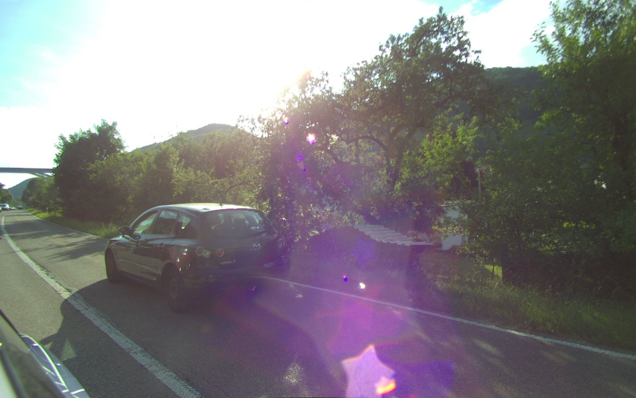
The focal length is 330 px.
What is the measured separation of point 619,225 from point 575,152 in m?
1.31

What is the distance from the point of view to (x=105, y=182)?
22.3 metres

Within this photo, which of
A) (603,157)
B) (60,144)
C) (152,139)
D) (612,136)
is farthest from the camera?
(60,144)

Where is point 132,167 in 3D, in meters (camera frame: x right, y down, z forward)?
(-14.36, -2.31, 26.36)

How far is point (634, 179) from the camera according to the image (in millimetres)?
4833

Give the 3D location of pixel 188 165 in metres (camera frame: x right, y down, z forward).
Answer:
(-8.50, -2.15, 22.65)

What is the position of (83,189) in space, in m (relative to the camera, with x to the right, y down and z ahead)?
(-17.45, -0.63, 25.17)

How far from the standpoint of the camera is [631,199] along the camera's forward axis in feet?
15.1

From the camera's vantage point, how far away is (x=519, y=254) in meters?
6.16

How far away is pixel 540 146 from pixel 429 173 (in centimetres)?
596

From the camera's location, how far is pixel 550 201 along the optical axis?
479 centimetres

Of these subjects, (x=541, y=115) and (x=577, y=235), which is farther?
(x=541, y=115)

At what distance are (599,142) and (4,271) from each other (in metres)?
12.0

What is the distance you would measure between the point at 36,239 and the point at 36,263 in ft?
25.5

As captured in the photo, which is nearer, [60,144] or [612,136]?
[612,136]

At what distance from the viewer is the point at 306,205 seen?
10465 mm

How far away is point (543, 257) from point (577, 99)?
8.68 feet

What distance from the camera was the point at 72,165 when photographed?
27.5 metres

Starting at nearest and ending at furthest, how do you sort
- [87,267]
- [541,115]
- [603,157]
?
[603,157]
[541,115]
[87,267]

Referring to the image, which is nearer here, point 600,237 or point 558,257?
point 600,237

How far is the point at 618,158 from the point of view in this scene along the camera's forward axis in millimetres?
4937

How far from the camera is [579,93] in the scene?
203 inches

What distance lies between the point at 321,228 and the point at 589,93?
451 cm
